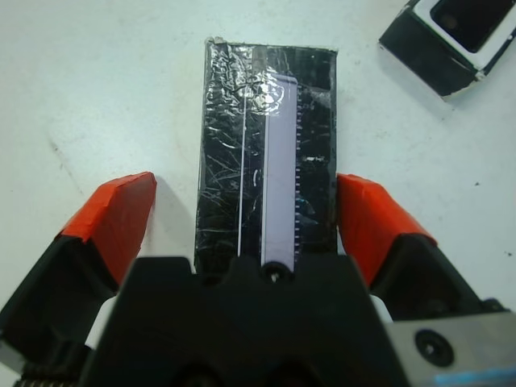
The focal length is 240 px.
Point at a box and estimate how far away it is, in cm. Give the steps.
Position in the image: (266, 203)
Edge pixels: (201, 156), (334, 162)
Apparent span = sqrt((334 - 201)^2 + (162 - 156)^2) = 133 px
Real span: about 5.4 cm
Distance from the camera = focal length * real span / apparent span = 240 * 5.4 / 133 = 9.7 cm
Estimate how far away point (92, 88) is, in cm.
12.3
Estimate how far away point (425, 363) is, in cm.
4.3
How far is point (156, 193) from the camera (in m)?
0.120
